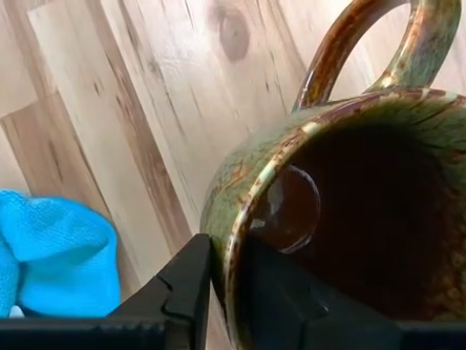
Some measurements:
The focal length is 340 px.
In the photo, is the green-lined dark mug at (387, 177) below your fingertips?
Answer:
No.
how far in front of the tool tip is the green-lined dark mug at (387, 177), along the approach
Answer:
About 3.4 cm along the axis.
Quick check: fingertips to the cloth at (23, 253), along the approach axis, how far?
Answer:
7.6 cm.
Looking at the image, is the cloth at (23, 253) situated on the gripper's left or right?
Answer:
Pretty sure it's left.
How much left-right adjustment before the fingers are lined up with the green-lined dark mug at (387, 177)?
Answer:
6.6 cm to the right.
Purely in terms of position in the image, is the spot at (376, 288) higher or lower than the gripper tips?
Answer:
In the image, the spot at (376, 288) appears lower than the gripper tips.
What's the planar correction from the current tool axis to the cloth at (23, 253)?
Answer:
Move the gripper 11.3 cm to the left and 4.6 cm down.
